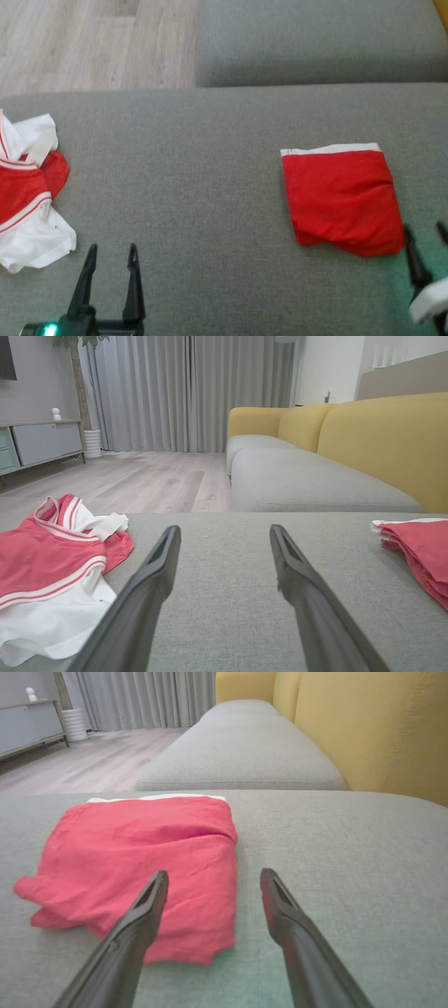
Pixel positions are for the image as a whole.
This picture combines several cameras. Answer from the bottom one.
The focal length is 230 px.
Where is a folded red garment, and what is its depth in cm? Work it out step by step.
Location: (145, 859)
Edge pixels: (34, 875), (236, 881)
Span in pixels = √((236 - 34)² + (881 - 875)²) = 202 px
Actual span ≈ 16.6 cm
Depth = focal length × actual span / span in pixels = 230 × 16.6 / 202 = 18.9 cm
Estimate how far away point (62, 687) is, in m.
2.650
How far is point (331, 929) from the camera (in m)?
0.177
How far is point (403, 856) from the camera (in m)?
0.240
